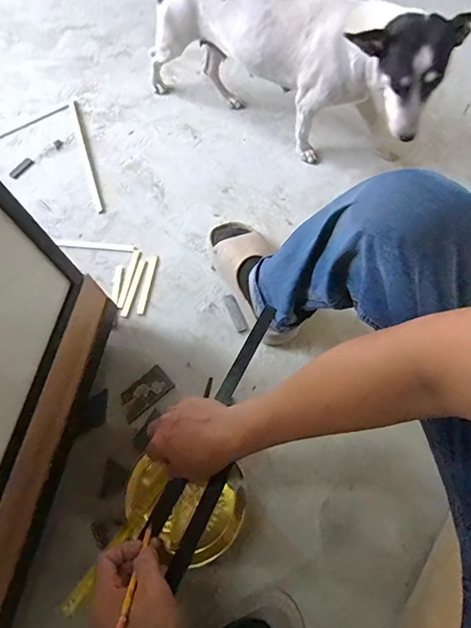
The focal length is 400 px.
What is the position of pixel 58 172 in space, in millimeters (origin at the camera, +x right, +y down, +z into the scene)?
(-442, -353, 1011)

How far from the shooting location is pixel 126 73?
1.12m

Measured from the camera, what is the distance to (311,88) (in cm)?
79.3

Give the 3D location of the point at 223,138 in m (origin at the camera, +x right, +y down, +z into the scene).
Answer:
(-0.031, -0.444, 1.023)

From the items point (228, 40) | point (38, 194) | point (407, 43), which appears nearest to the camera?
point (407, 43)

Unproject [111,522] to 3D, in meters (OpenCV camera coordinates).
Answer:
(-0.222, 0.372, 0.721)

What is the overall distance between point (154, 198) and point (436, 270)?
756 mm

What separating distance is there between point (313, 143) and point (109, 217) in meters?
0.53

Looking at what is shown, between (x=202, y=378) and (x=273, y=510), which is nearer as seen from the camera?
(x=273, y=510)

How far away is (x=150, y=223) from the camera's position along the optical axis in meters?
0.94

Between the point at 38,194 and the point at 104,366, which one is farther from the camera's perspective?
the point at 38,194

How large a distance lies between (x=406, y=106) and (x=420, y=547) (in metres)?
0.71

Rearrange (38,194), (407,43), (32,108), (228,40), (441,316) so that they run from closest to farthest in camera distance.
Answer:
1. (441,316)
2. (407,43)
3. (228,40)
4. (38,194)
5. (32,108)

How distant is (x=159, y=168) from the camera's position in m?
1.01

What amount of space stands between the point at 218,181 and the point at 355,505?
755 millimetres

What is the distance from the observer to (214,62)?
3.246 ft

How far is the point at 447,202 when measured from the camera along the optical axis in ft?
1.17

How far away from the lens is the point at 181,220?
3.098 feet

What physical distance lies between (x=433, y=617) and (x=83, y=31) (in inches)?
63.18

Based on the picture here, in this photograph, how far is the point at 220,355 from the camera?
2.673ft

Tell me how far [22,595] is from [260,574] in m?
0.38

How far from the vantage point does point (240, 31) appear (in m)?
0.79

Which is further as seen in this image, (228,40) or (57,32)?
(57,32)
